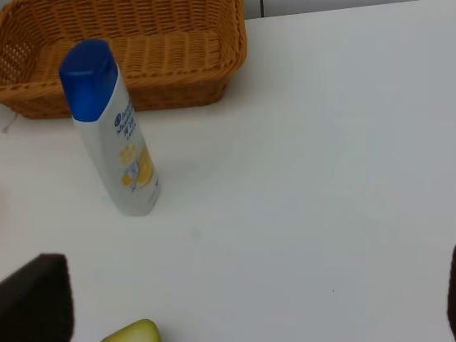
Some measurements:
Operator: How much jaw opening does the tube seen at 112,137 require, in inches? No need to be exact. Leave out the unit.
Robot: 2
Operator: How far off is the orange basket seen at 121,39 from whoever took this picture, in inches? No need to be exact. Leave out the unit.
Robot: 27
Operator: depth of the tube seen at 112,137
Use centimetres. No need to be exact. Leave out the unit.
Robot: 39
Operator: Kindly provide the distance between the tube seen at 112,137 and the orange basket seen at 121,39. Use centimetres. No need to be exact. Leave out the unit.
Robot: 33
